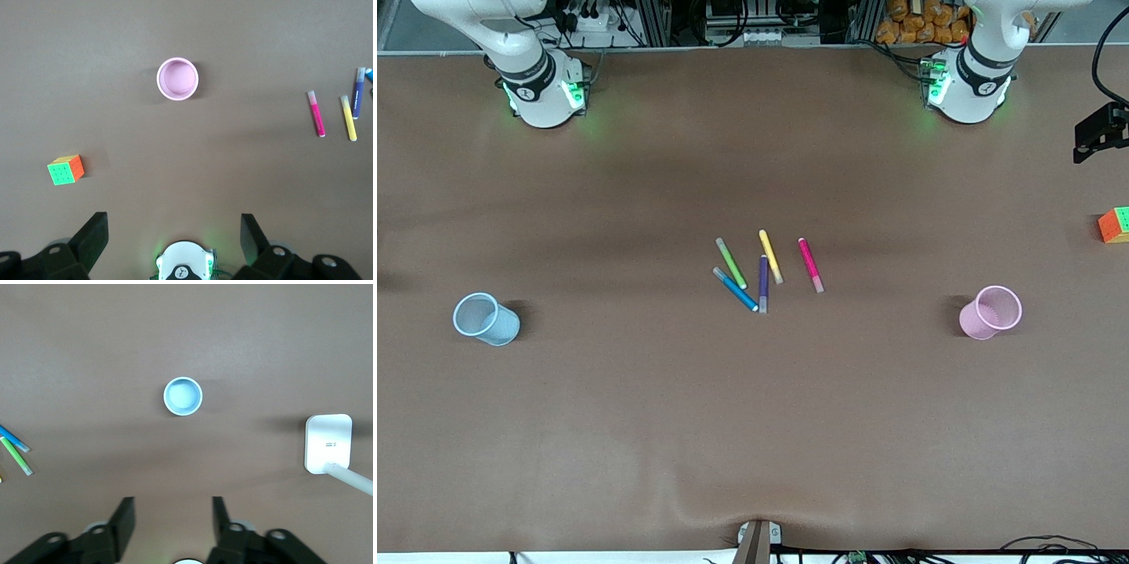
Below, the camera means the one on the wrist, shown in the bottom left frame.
Q1. the depth at the blue marker at (13,438)?
A1. around 63.0 centimeters

Q2. how far is the blue marker at (13,438) from the blue cup at (182,396) in real life
A2. around 49.2 centimeters

Q3. What's the distance to point (228,461) from the camera position?
A3. around 64.4 centimeters

Q4. how far away is point (210,388) from point (64,428)
A4. around 42.7 centimeters

Q5. How far is the blue cup at (182,396) from me, looking through this camera?
A5. around 60.5 centimeters

Q6. How distant is point (228,461) from point (64,419)?
A6. around 48.0 centimeters

